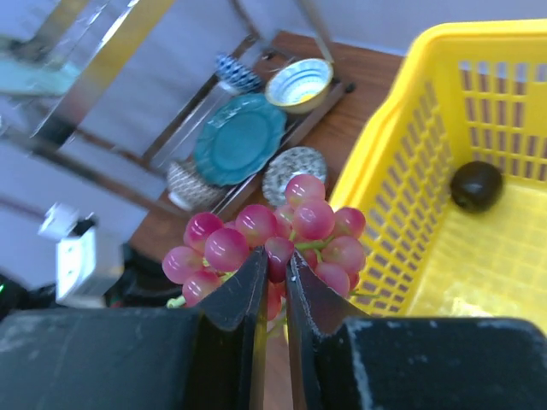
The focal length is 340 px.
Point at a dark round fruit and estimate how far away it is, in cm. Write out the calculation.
Location: (478, 184)
Edges: (464, 210), (487, 163)
Size in the image = sqrt((487 - 464)^2 + (210 - 163)^2) = 52 px
Real size: about 6.3 cm
Depth = focal length * real size / size in the image = 340 * 6.3 / 52 = 41.2 cm
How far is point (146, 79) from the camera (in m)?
0.69
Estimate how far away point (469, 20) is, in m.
0.45
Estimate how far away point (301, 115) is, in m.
0.61
